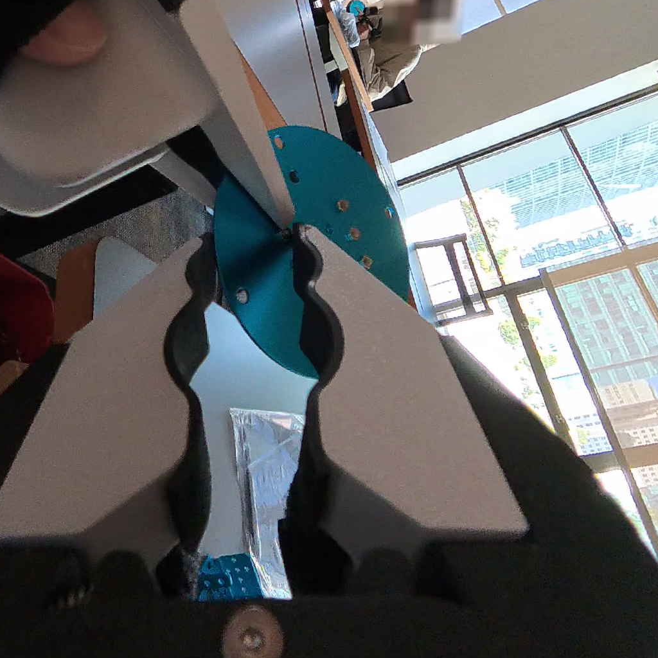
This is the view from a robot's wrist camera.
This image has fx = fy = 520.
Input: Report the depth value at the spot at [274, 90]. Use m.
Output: Depth: 0.674 metres.
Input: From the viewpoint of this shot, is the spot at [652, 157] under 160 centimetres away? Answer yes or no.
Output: No.
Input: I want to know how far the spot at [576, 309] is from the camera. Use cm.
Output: Looks like 378.5 centimetres.
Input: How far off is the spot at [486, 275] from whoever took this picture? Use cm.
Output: Looks like 407.0 centimetres.
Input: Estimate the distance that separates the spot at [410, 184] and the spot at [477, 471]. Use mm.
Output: ~4644 millimetres
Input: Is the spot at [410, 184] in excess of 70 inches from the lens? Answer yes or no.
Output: Yes.
